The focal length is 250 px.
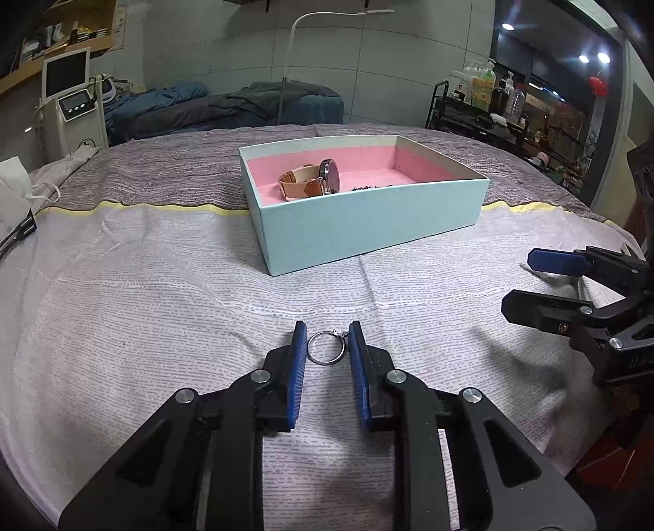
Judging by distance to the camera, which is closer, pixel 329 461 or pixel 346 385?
pixel 329 461

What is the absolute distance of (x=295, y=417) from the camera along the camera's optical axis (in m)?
0.069

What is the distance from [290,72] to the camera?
49.98 inches

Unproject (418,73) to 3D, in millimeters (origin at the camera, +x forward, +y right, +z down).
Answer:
(1032, 513, -1061)

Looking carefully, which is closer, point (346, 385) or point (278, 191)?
point (346, 385)

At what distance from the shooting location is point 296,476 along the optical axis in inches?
2.66

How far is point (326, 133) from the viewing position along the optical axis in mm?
422

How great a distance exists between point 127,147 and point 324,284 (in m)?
0.581

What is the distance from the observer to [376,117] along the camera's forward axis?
1.295 m

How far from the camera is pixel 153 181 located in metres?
0.262

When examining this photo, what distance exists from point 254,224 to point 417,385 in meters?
0.158

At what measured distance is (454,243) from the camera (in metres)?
0.187

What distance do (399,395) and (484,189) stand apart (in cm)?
19.9

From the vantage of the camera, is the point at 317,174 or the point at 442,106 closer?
the point at 317,174

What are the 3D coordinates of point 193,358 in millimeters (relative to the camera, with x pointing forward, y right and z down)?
(101, -62, 44)

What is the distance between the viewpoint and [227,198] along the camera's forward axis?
0.235m

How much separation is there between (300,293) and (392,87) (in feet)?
4.878
